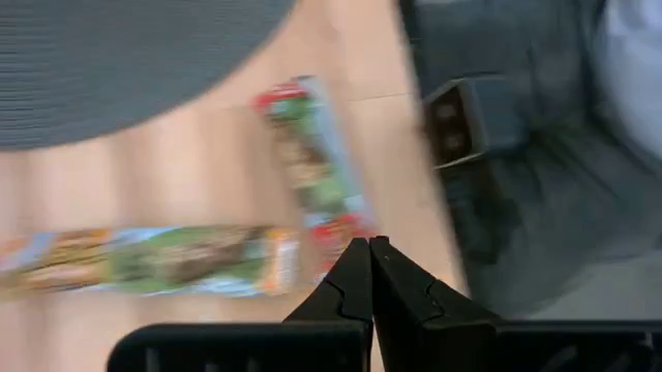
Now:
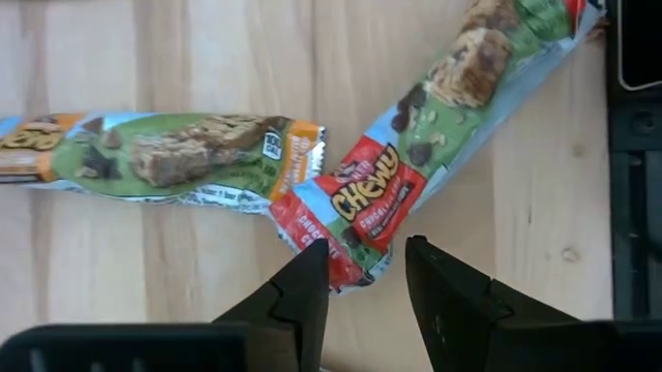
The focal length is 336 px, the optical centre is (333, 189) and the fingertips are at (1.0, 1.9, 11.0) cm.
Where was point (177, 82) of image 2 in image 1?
[155, 197]
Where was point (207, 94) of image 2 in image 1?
[177, 204]
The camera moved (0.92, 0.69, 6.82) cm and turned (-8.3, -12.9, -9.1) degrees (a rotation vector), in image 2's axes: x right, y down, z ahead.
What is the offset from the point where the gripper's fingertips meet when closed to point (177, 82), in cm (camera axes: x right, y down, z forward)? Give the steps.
In image 1: (155, 197)
Lens distortion: small
Corrected for the turn = (155, 197) rotated by (8.3, 12.9, 9.1) degrees = (246, 129)
Shift in x = 246 - 177 = 69 px
Pixels from centre = 246 - 333 = -87 px
Depth = (focal length * move right - pixels from centre * move ahead) / shift = (336 * 0.92 - (-87) * 6.82) / 69 = (309.12 - (-593.34)) / 69 = 902.46 / 69 = 13.1 cm
Right of the camera = (x - centre x) * depth / focal length = (177 - 333) * 13.1 / 336 = -6.1 cm
Down from the camera = (y - centre y) * depth / focal length = (82 - 189) * 13.1 / 336 = -4.2 cm
Offset = (right, down, depth) - fingertips = (-6.1, -4.2, 13.1) - (1.0, 1.9, 11.0) = (-7.1, -6.1, 2.1) cm
If I closed now, would that point be between the fingertips? no
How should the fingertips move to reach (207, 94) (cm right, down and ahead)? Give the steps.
In image 1: (177, 204)
Lens distortion: small
Corrected for the turn = (177, 204) rotated by (8.3, 12.9, 9.1) degrees = (264, 138)
Shift in x = 264 - 207 = 57 px
Pixels from centre = 264 - 333 = -69 px
Depth = (focal length * move right - pixels from centre * move ahead) / shift = (336 * 0.92 - (-69) * 6.82) / 57 = (309.12 - (-470.58)) / 57 = 779.7 / 57 = 13.7 cm
Right of the camera = (x - centre x) * depth / focal length = (207 - 333) * 13.7 / 336 = -5.1 cm
Down from the camera = (y - centre y) * depth / focal length = (94 - 189) * 13.7 / 336 = -3.9 cm
Offset = (right, down, depth) - fingertips = (-5.1, -3.9, 13.7) - (1.0, 1.9, 11.0) = (-6.1, -5.8, 2.7) cm
If I closed now, would that point be between the fingertips? no
